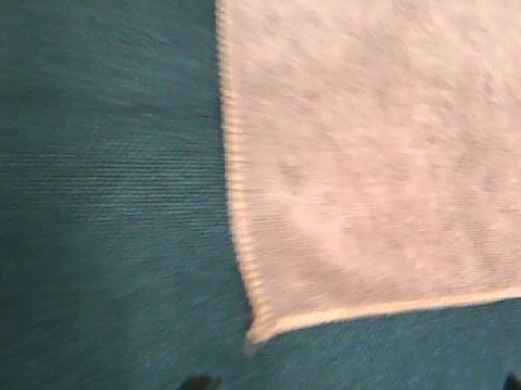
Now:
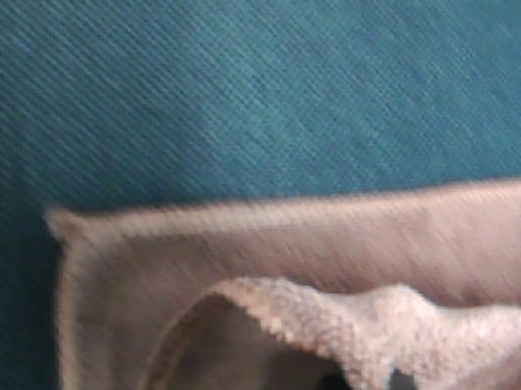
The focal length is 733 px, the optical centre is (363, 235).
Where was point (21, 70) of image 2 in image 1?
out of view
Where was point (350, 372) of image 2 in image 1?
moved
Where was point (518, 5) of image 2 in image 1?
out of view
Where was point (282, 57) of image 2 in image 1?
out of view
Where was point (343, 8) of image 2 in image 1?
out of view
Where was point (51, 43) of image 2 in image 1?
out of view
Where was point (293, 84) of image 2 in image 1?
out of view
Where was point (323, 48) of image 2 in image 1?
out of view
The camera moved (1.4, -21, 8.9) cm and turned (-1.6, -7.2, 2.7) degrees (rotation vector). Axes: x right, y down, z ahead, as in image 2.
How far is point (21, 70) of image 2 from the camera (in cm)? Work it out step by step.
Same point in image 1: out of view, so can't triangulate
Estimated depth ≈ 15.2 cm
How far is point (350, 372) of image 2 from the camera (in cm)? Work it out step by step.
Same point in image 1: it moved, so can't triangulate
Estimated depth ≈ 11.1 cm
